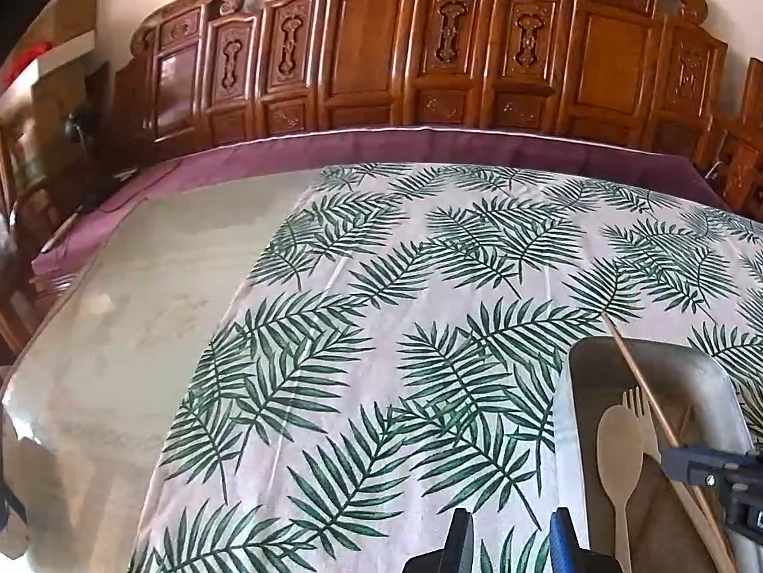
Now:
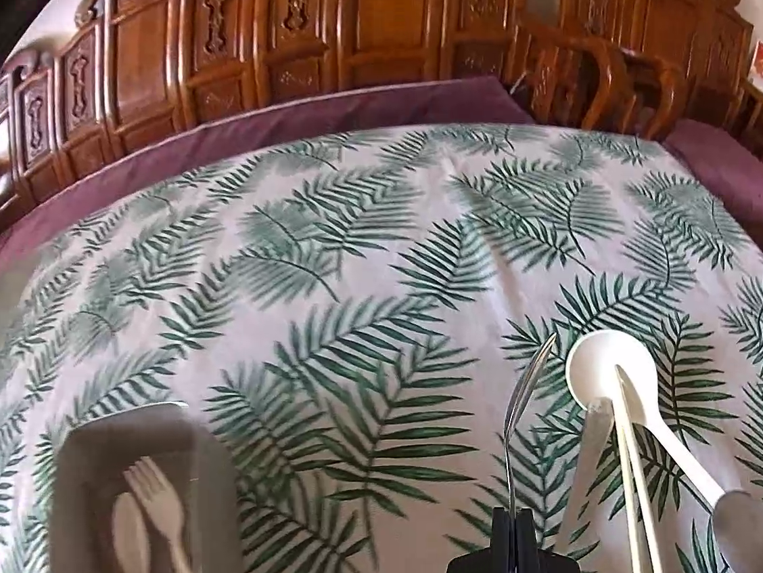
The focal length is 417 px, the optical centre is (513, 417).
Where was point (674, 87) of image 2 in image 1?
out of view
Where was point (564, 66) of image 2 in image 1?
[762, 169]
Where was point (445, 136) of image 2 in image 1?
[714, 217]
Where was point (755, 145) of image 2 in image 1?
out of view
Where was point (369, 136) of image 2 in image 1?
[662, 198]
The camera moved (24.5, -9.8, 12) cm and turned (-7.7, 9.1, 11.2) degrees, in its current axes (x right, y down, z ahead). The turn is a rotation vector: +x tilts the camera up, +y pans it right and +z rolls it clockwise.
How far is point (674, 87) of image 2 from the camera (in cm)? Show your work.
In image 1: out of view, so can't triangulate
Estimated depth: about 51.0 cm
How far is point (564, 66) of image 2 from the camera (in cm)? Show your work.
In image 1: (762, 169)
Lens distortion: too large to triangulate
Estimated depth: about 59.6 cm
